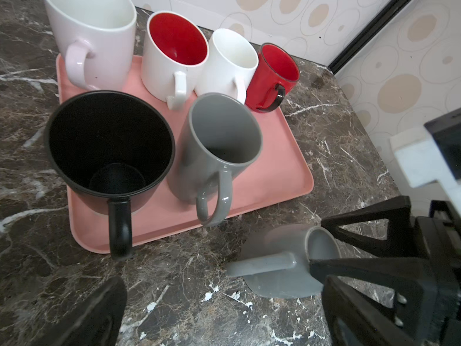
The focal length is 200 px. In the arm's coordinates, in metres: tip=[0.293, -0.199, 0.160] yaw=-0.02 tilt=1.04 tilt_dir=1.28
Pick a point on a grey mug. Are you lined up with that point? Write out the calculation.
Grey mug: pixel (220, 138)
Spot straight below the gripper: (162, 293)
Gap right in the image ≈ 0.034 m
Gap up in the image ≈ 0.153 m
Image right, in the arm's axes = (cos(yaw), sin(yaw)) = (cos(-0.02), sin(-0.02)) = (1.000, -0.020)
Image up, in the arm's axes = (-sin(yaw), cos(yaw)) = (0.020, 1.000)
Move = gap right × image right + gap up × image up = 0.034 × (1.000, -0.020) + 0.153 × (0.020, 1.000) = (0.037, 0.152) m
Target = tip + move = (0.293, -0.199) + (0.037, 0.152) = (0.330, -0.047) m
Distance to move = √(0.037² + 0.152²) = 0.156 m
Lined up (within 0.02 m)? 0.156 ≥ 0.02, so no
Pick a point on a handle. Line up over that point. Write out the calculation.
Handle: pixel (212, 220)
Spot straight below the gripper: (162, 293)
Gap right in the image ≈ 0.025 m
Gap up in the image ≈ 0.056 m
Image right, in the arm's axes = (cos(yaw), sin(yaw)) = (cos(-0.02), sin(-0.02)) = (1.000, -0.020)
Image up, in the arm's axes = (-sin(yaw), cos(yaw)) = (0.020, 1.000)
Move = gap right × image right + gap up × image up = 0.025 × (1.000, -0.020) + 0.056 × (0.020, 1.000) = (0.026, 0.056) m
Target = tip + move = (0.293, -0.199) + (0.026, 0.056) = (0.319, -0.143) m
Distance to move = √(0.026² + 0.056²) = 0.062 m
Lined up before moving (within 0.02 m)? 0.062 ≥ 0.02, so no
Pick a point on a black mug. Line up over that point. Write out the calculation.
Black mug: pixel (109, 140)
Spot straight below the gripper: (162, 293)
Gap right in the image ≈ -0.082 m
Gap up in the image ≈ 0.127 m
Image right, in the arm's axes = (cos(yaw), sin(yaw)) = (cos(-0.02), sin(-0.02)) = (1.000, -0.020)
Image up, in the arm's axes = (-sin(yaw), cos(yaw)) = (0.020, 1.000)
Move = gap right × image right + gap up × image up = -0.082 × (1.000, -0.020) + 0.127 × (0.020, 1.000) = (-0.079, 0.129) m
Target = tip + move = (0.293, -0.199) + (-0.079, 0.129) = (0.214, -0.070) m
Distance to move = √((-0.079)² + 0.129²) = 0.151 m
Lined up before moving (within 0.02 m)? 0.151 ≥ 0.02, so no
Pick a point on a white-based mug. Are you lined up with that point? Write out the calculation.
White-based mug: pixel (91, 69)
Spot straight below the gripper: (162, 293)
Gap right in the image ≈ -0.117 m
Gap up in the image ≈ 0.202 m
Image right, in the arm's axes = (cos(yaw), sin(yaw)) = (cos(-0.02), sin(-0.02)) = (1.000, -0.020)
Image up, in the arm's axes = (-sin(yaw), cos(yaw)) = (0.020, 1.000)
Move = gap right × image right + gap up × image up = -0.117 × (1.000, -0.020) + 0.202 × (0.020, 1.000) = (-0.113, 0.204) m
Target = tip + move = (0.293, -0.199) + (-0.113, 0.204) = (0.180, 0.005) m
Distance to move = √((-0.113)² + 0.204²) = 0.233 m
Lined up (within 0.02 m)? 0.233 ≥ 0.02, so no
